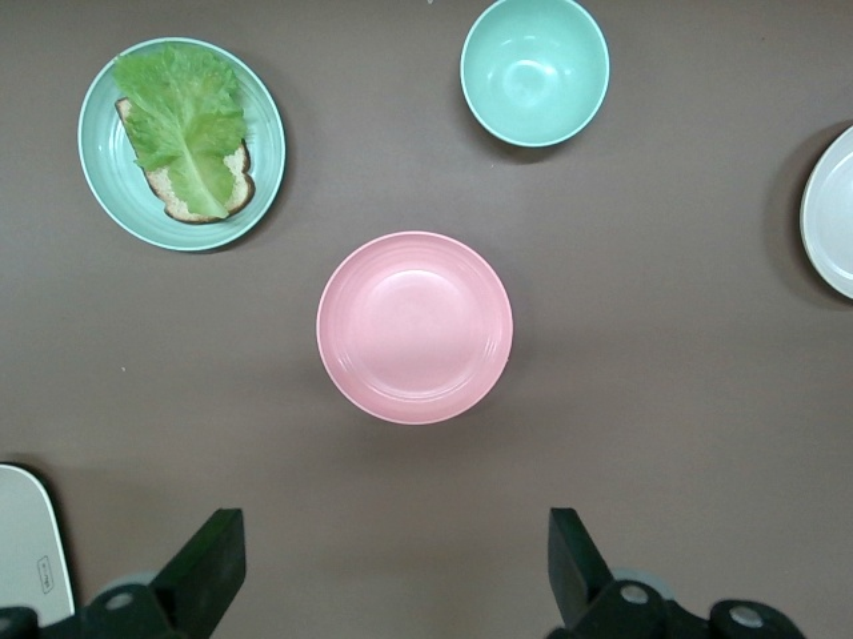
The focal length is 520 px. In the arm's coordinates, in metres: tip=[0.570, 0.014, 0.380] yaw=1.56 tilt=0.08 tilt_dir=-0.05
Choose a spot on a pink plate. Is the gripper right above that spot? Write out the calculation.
Pink plate: at (416, 313)
Going straight down, the gripper lands at: (421, 324)
Offset right in the image ≈ -0.006 m
Offset up in the image ≈ 0.011 m
Image right, in the arm's axes = (cos(yaw), sin(yaw)) = (cos(1.56), sin(1.56)) = (0.011, 1.000)
Image up, in the arm's axes = (-sin(yaw), cos(yaw)) = (-1.000, 0.011)
Move = offset right × image right + offset up × image up = -0.006 × (0.011, 1.000) + 0.011 × (-1.000, 0.011) = (-0.011, -0.006) m
New position = tip + move = (0.570, 0.014) + (-0.011, -0.006) = (0.559, 0.008) m
Length of the move = √((-0.011)² + (-0.006)²) = 0.013 m
Lined up (within 0.02 m)? 0.013 < 0.02, so yes
